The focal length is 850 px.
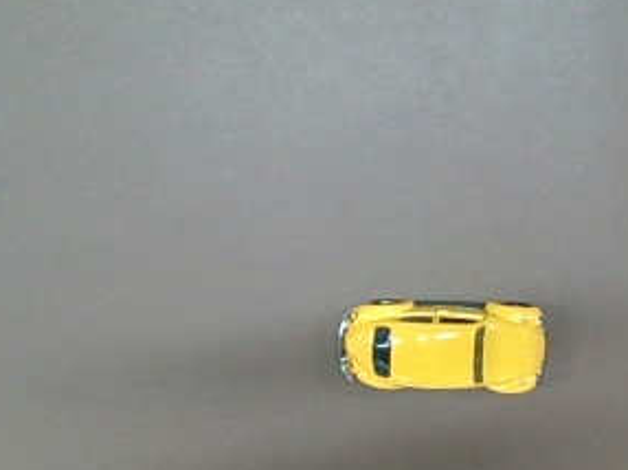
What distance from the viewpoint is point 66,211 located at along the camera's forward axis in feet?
1.548

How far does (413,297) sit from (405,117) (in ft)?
0.313

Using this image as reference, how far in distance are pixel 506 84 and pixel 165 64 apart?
177 millimetres

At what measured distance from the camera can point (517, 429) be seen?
0.458 m

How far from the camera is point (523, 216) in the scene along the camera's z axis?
0.449 meters

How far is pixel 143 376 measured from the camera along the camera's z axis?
47.5 cm

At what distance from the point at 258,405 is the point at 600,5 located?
0.280 metres

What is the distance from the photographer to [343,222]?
45.9cm

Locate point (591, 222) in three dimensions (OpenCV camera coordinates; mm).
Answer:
(149, -6, 446)

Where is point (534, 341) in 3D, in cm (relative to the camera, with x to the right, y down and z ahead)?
(11.5, 5.5, 43.1)

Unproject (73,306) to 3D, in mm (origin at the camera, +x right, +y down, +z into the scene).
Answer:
(-129, 40, 475)

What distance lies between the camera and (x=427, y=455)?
0.464 meters

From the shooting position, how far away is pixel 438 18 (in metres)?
0.446

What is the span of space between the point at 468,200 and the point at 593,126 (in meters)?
0.076

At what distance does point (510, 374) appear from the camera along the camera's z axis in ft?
1.413

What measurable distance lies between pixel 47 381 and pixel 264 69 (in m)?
0.208

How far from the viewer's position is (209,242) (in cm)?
46.6

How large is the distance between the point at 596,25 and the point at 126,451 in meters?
0.342
